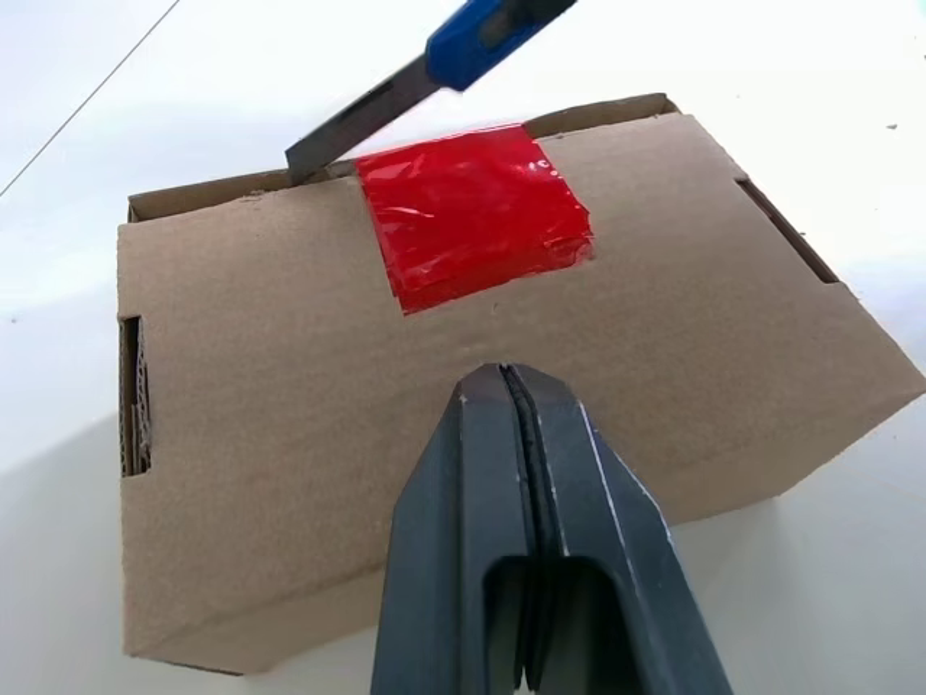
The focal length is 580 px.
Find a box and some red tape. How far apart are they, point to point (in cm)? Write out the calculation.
Box: at (284, 394), depth: about 10.3 cm
Red tape: at (473, 210), depth: about 12.8 cm
Difference across the image: about 5.2 cm
Depth difference = 12.8 - 10.3 = 2.5 cm
Total distance = sqrt(difference across the image^2 + depth difference^2) = sqrt(5.2^2 + 2.5^2) = 5.8 cm
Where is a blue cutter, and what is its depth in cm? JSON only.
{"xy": [486, 29], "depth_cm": 10.7}
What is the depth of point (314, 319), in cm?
11.3
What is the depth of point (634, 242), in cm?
12.6
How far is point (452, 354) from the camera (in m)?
0.11
